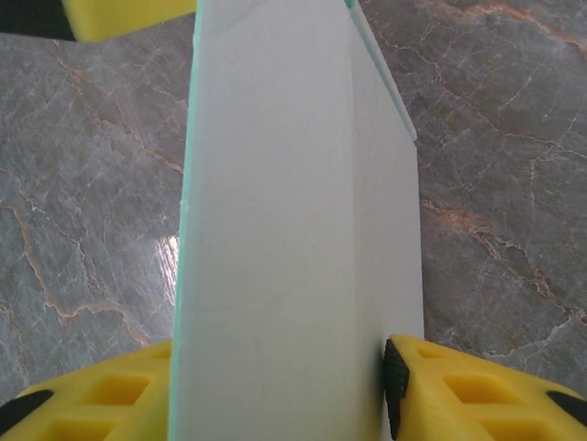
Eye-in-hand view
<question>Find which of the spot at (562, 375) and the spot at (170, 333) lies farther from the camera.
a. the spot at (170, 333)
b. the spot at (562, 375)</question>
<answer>a</answer>
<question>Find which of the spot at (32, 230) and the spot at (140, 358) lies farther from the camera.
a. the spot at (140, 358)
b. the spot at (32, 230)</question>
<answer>b</answer>
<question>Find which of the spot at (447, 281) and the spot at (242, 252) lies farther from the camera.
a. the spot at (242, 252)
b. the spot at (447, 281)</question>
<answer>b</answer>
